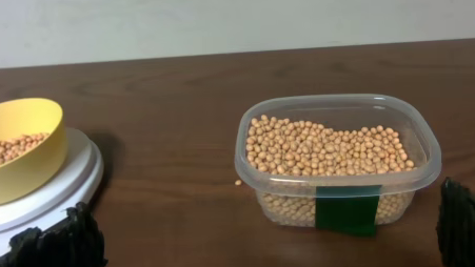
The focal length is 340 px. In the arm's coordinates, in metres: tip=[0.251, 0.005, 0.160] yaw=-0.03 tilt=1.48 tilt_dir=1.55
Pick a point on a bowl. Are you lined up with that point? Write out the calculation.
Bowl: pixel (11, 119)
Going straight down, the gripper lands: below the image
Error right in the image: about -0.267 m
Error up in the image: about 0.234 m
Image right, in the arm's axes = (cos(yaw), sin(yaw)) = (cos(-0.03), sin(-0.03)) = (1.000, -0.030)
Image up, in the arm's axes = (-sin(yaw), cos(yaw)) = (0.030, 1.000)
Move = error right * image right + error up * image up = -0.267 * (1.000, -0.030) + 0.234 * (0.030, 1.000) = (-0.260, 0.242) m
Target = tip + move = (0.251, 0.005) + (-0.260, 0.242) = (-0.009, 0.247) m
Distance to move = sqrt((-0.260)^2 + 0.242^2) = 0.355 m
Lined up (within 0.02 m)? 0.355 >= 0.02, so no
